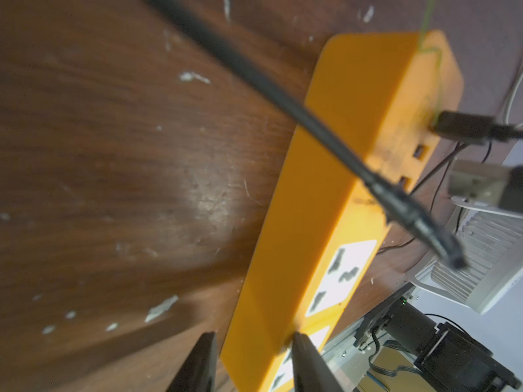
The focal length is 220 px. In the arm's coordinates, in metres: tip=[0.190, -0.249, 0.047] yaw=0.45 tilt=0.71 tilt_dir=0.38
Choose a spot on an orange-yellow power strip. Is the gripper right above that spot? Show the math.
Orange-yellow power strip: pixel (385, 80)
Where the gripper would land: (251, 334)
Offset right in the image ≈ 0.040 m
Offset up in the image ≈ 0.090 m
Image right, in the arm's axes = (cos(yaw), sin(yaw)) = (cos(0.45), sin(0.45)) = (0.900, 0.435)
Image up, in the arm's axes = (-sin(yaw), cos(yaw)) = (-0.435, 0.900)
Move = offset right * image right + offset up * image up = 0.040 * (0.900, 0.435) + 0.090 * (-0.435, 0.900) = (-0.003, 0.098) m
New position = tip + move = (0.190, -0.249) + (-0.003, 0.098) = (0.187, -0.151) m
Distance to move = sqrt((-0.003)^2 + 0.098^2) = 0.098 m
Lined up (within 0.02 m)? 0.098 >= 0.02, so no
